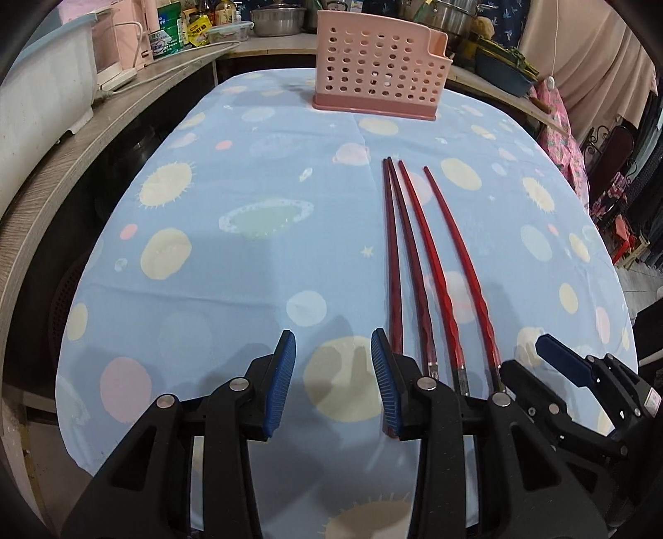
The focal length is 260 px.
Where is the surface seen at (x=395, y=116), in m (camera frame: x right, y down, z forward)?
(0.089, -0.214, 0.305)

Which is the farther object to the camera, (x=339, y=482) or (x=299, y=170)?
(x=299, y=170)

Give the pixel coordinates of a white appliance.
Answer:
[37, 83]

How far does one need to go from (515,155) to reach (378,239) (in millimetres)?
327

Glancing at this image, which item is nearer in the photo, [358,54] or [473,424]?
[473,424]

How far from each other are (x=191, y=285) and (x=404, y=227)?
165 millimetres

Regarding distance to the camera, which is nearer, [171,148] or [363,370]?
[363,370]

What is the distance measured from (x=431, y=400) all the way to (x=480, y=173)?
283 mm

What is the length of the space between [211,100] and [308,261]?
0.355m

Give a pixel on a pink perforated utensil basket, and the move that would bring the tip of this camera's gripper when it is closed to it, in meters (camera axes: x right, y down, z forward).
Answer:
(379, 76), offset (0.062, -0.283, 0.127)

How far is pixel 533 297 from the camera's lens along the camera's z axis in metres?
0.173

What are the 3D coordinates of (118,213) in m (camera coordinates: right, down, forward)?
(-0.215, -0.056, 0.185)

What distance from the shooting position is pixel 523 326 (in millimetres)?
159

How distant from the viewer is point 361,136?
0.262 meters

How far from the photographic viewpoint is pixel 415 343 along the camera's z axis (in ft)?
0.488

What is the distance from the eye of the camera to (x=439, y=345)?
5.85 inches

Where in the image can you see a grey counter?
(62,165)

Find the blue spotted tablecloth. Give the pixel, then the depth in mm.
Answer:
(248,231), 183 mm

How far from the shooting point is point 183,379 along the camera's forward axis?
0.409 feet

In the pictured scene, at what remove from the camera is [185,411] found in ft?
0.214

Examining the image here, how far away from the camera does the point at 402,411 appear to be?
0.220ft
